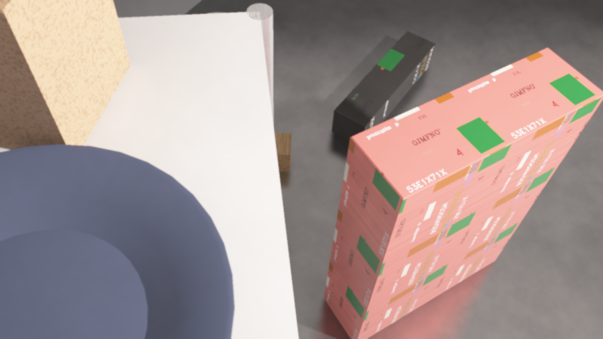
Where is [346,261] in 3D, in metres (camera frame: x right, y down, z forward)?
(0.038, 0.078, 0.475)

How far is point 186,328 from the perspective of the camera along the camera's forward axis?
21.7cm

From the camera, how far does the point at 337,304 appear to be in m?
0.55

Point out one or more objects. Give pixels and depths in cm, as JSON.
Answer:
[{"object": "box", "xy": [383, 86], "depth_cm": 71.0}]

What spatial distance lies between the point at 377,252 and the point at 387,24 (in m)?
0.53

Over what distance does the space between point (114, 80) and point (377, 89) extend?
45.1 centimetres

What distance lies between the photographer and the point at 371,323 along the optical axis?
52.2cm

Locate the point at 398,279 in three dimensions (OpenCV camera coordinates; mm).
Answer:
(80, 91, 463)

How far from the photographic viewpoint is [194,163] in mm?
281

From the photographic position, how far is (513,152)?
0.39 m

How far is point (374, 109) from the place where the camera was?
0.69 m

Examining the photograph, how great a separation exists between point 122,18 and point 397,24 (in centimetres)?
58.0

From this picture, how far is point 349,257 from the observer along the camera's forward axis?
46.5 cm

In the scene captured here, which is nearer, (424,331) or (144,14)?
(424,331)

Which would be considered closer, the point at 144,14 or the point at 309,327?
the point at 309,327

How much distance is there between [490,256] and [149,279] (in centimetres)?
43.8

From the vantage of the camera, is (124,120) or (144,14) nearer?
(124,120)

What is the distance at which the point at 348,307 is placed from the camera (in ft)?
1.71
